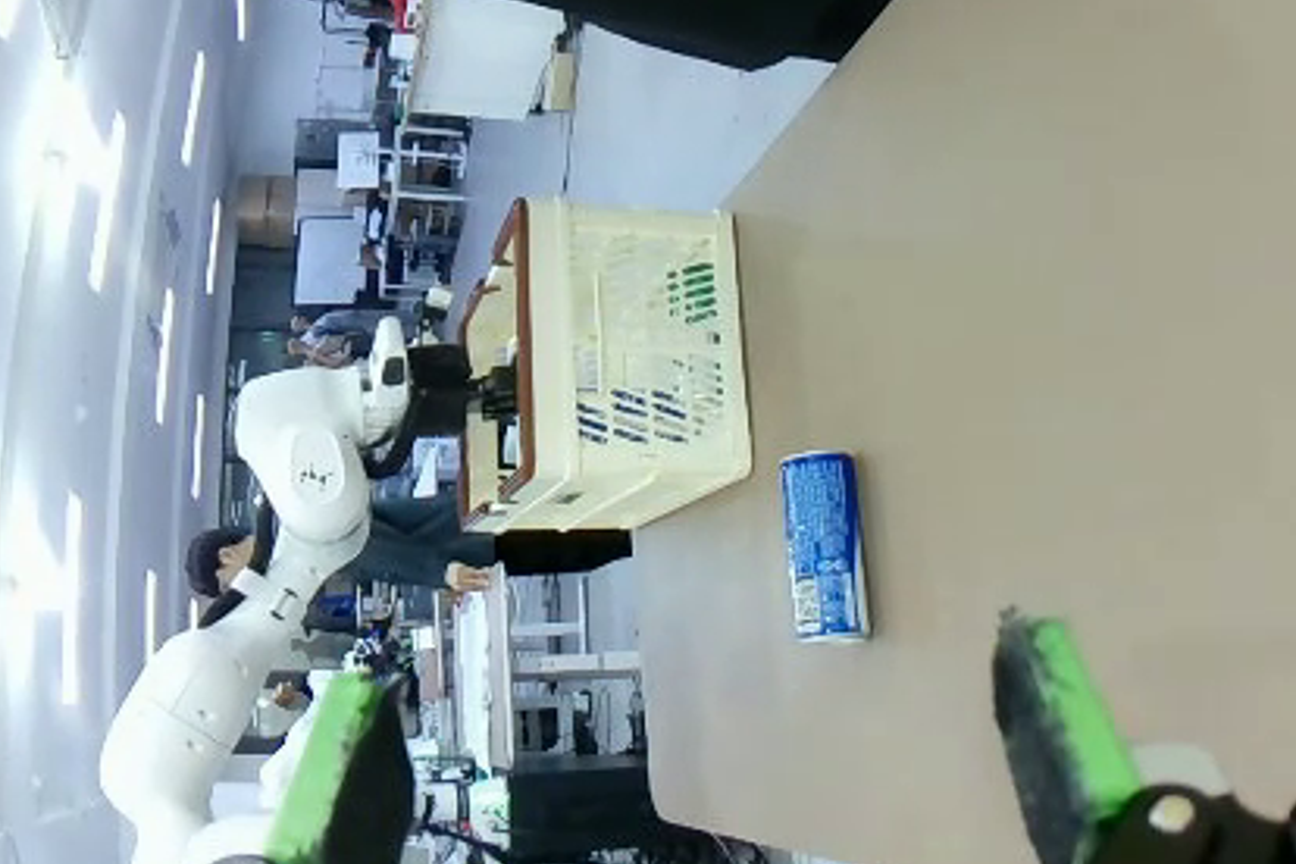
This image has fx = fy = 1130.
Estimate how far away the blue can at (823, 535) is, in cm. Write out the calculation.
Actual size ≈ 12.9 cm
Edge pixels: (816, 452), (832, 639)
Apparent size = sqrt((832 - 816)^2 + (639 - 452)^2) = 188 px
Distance = focal length * actual size / apparent size = 1130 * 12.9 / 188 = 77.5 cm
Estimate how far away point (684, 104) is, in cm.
349.3
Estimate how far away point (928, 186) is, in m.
0.72
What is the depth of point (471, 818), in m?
2.97
